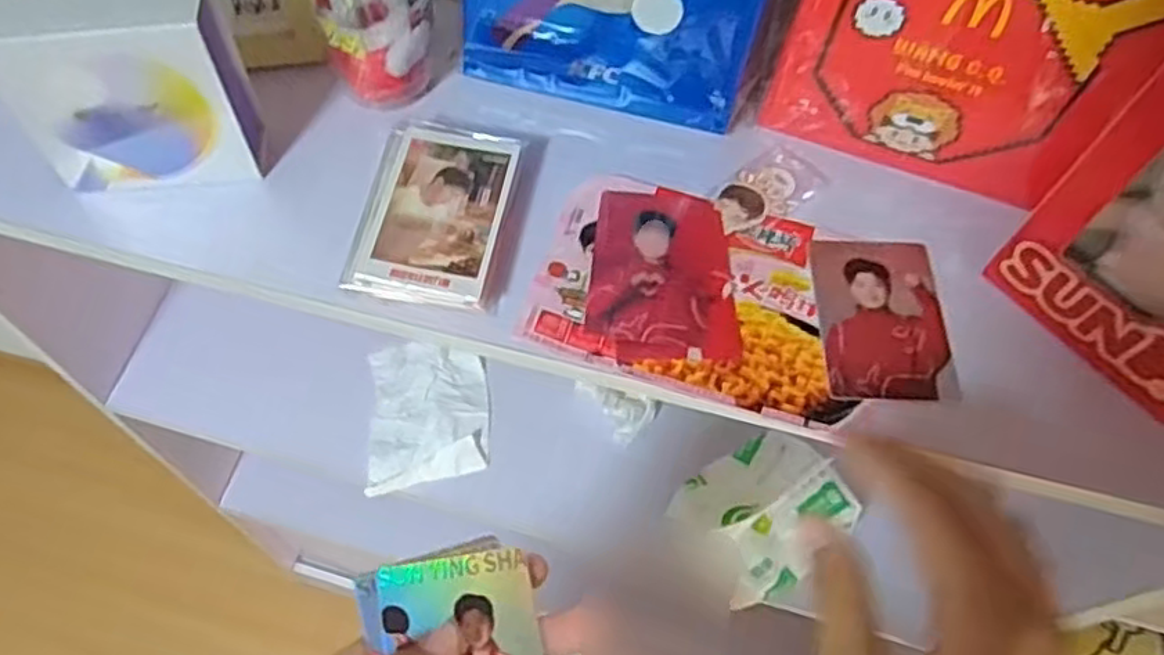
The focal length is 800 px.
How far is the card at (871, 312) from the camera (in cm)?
39.9
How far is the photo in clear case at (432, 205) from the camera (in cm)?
42.6
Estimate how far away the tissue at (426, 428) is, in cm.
73.9
